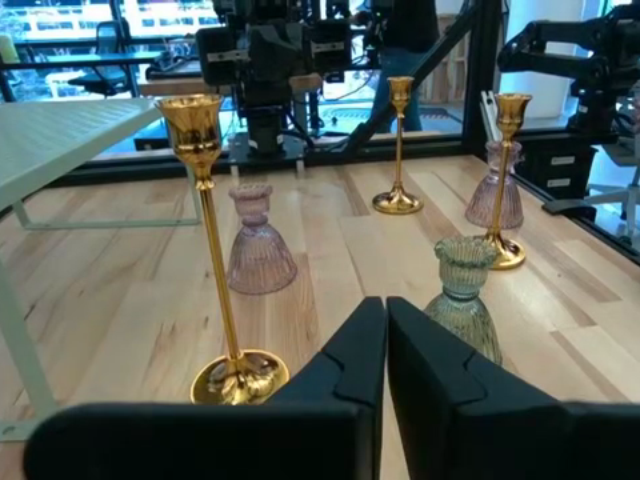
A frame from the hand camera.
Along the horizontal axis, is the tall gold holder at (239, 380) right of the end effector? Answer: No
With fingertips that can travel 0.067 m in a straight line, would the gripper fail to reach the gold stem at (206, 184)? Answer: Yes
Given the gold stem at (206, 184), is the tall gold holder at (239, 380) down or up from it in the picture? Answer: Down
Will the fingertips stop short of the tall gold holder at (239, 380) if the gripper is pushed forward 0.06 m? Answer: Yes
